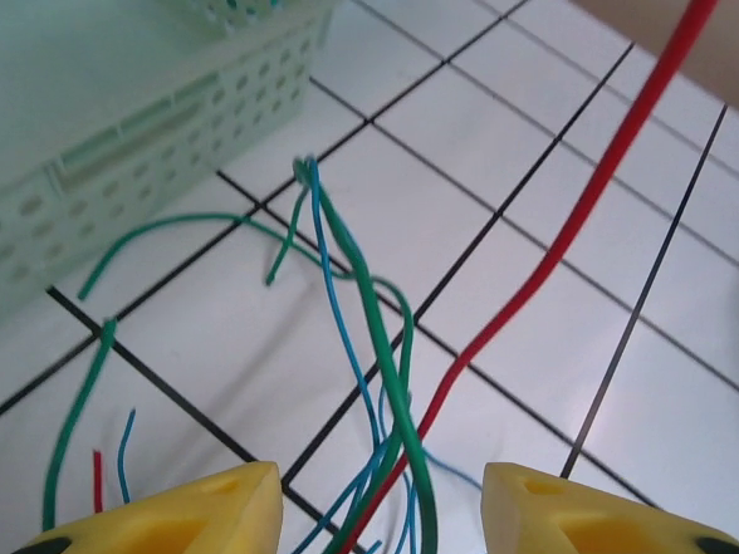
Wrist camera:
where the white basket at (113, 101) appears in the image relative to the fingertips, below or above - Above
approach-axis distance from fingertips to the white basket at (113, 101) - 10.8 cm
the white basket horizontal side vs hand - Left
